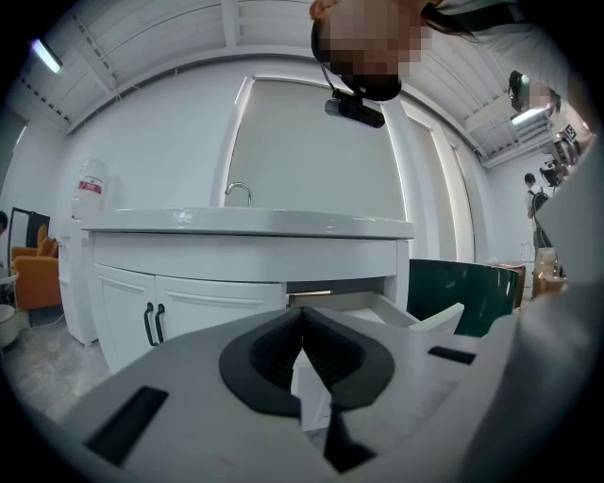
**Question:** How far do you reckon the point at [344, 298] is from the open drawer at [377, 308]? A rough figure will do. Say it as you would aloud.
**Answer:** Ten centimetres.

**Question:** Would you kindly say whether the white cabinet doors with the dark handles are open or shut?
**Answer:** Shut.

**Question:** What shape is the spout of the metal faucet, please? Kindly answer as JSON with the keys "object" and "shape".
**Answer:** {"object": "faucet spout", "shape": "curved arch"}

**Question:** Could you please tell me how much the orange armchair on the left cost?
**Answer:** Can't tell from the photo.

